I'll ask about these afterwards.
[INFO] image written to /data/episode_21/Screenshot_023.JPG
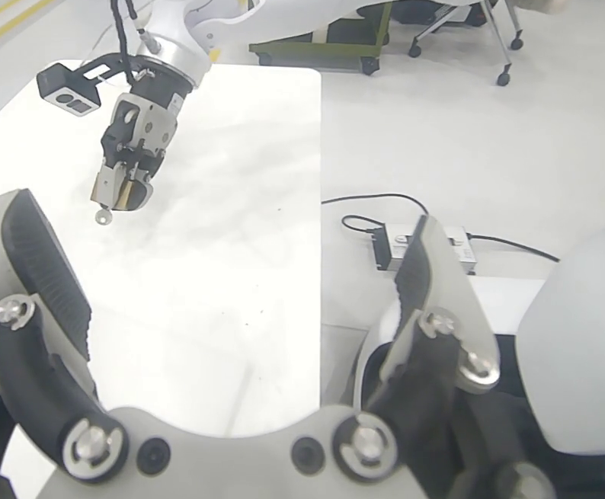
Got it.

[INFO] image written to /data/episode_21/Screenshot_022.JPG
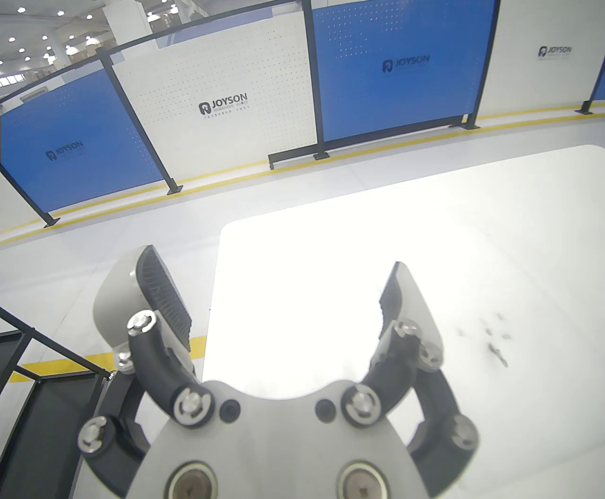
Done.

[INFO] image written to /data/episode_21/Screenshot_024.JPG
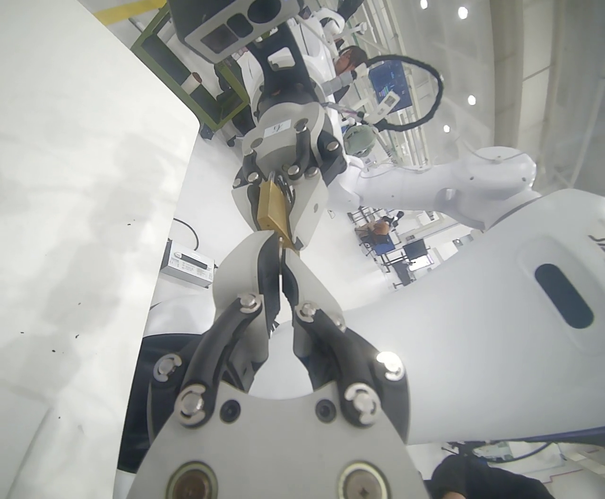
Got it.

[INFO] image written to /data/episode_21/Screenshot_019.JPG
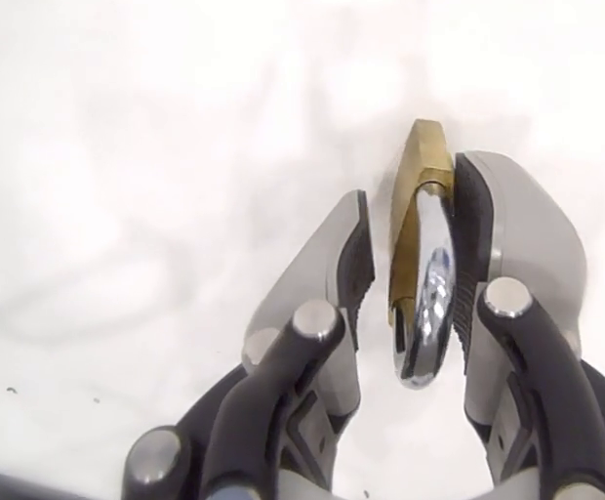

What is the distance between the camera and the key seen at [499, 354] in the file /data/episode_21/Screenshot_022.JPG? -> 23.2 cm
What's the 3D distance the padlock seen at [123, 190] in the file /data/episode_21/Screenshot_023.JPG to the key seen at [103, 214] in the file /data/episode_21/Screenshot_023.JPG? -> 3.6 cm
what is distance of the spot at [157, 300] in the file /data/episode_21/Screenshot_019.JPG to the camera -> 16.6 cm
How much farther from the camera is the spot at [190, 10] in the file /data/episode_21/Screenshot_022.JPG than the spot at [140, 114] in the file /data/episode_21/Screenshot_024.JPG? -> 102.9 cm
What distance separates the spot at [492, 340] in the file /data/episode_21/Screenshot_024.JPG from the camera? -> 23.2 cm
